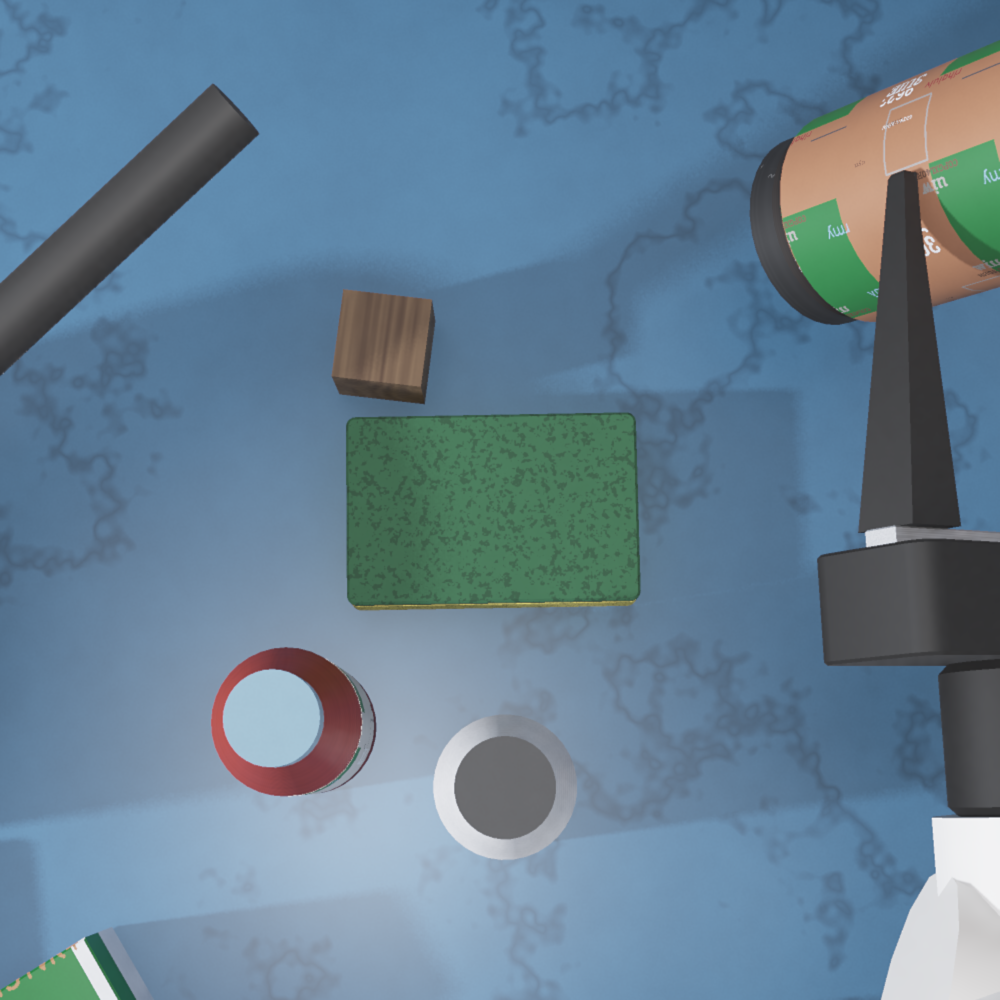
Determine whether the sponge @ (492, 511) is narrower than 7in. Yep.
Say which is more distant from the camera: the bottle @ (292, 723) or the sponge @ (492, 511). sponge
Does the block @ (383, 346) measure wider than 0.8in across? Yep.
How long do you think the sponge @ (492, 511) is in inches? No need to be exact. Leave out the unit. 4
